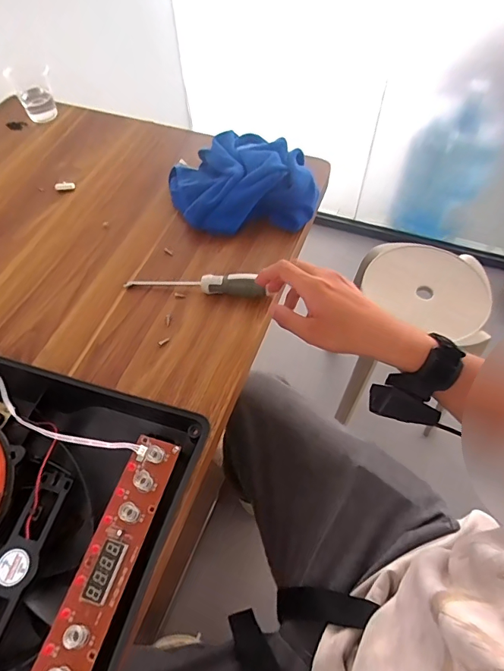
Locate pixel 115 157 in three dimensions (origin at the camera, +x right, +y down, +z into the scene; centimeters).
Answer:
(-21.6, -28.3, 68.2)

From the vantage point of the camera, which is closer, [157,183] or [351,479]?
[351,479]

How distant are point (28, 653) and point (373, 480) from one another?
38.5 cm

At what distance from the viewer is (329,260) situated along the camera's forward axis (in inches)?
62.65

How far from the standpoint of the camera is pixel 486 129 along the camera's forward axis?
1226 millimetres

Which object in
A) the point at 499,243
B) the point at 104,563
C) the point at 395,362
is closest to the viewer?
the point at 104,563

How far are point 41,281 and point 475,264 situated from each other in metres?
0.831

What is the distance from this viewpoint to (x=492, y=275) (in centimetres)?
148.1

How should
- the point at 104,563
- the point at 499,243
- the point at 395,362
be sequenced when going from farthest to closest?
the point at 499,243, the point at 395,362, the point at 104,563

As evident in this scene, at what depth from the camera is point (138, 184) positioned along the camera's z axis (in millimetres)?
653

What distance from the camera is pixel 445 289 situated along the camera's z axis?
0.890 metres

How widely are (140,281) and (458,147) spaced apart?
45.25 inches

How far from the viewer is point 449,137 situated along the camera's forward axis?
4.069ft

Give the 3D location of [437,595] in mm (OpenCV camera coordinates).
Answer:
(134, 189, 316)

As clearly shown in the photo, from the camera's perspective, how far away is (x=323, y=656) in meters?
0.418

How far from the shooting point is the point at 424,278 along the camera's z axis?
0.906 meters

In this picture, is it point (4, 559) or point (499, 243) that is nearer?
point (4, 559)

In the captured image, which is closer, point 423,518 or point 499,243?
point 423,518

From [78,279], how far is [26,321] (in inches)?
3.23

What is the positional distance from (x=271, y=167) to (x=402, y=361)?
31.2 centimetres

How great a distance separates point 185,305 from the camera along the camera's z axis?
52.3 centimetres

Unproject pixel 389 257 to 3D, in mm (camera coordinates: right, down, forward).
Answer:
(296, -168, 927)

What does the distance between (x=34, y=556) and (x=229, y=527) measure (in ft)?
2.694
